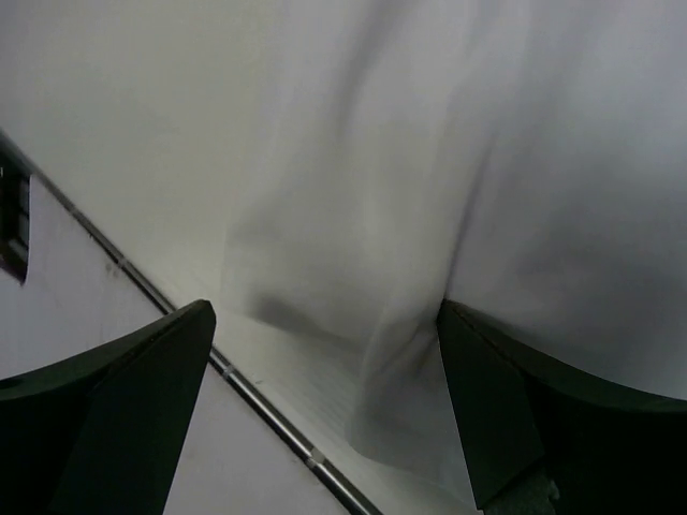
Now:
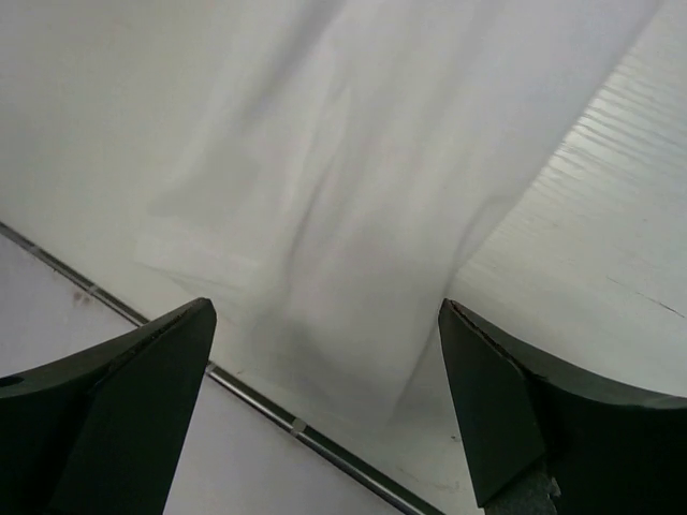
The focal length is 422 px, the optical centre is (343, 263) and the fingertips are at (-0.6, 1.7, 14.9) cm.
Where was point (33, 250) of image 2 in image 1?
[75, 213]
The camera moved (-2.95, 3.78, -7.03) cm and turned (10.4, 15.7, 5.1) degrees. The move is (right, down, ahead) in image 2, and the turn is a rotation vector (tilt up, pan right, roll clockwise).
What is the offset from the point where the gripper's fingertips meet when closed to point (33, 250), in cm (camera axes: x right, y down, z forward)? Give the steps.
In image 1: (75, 213)
Lens distortion: small
Without the rotation = (75, 213) rotated by (-10.4, -15.7, -5.1) degrees = (-128, 324)
Parallax in x = -128 - 33 = -161 px
Pixels from centre = -128 - 343 = -471 px
Depth = (focal length × move right - pixels from centre × move ahead) / parallax = (422 × (-2.95) - (-471) × (-7.03)) / (-161) = (-1244.9 - 3311.13) / (-161) = -4556.03 / (-161) = 28.3 cm
Right of the camera ≈ -21.1 cm
Down from the camera ≈ -0.9 cm
Offset = (right, down, depth) - fingertips = (-21.1, -0.9, 28.3) - (-0.6, 1.7, 14.9) = (-20.5, -2.6, 13.4) cm
Between the fingers? no
